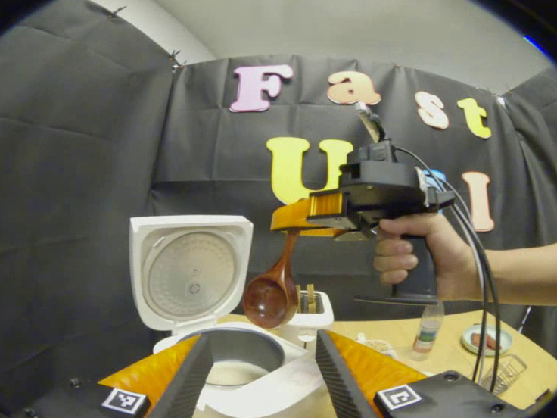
Farther one, the spot at <210, 316> or the open rice cooker at <257, 403>?
a. the open rice cooker at <257, 403> b. the spot at <210, 316>
b. the spot at <210, 316>
Find the distance between the spot at <448, 329> and the camera.
a. 633mm b. 1200mm
a. 633mm
Give the depth of the spot at <134, 192> relative to the camera.
a. 1228mm b. 863mm
b. 863mm
distance camera the spot at <418, 95>
a. 444mm b. 4562mm c. 965mm d. 2098mm
c. 965mm
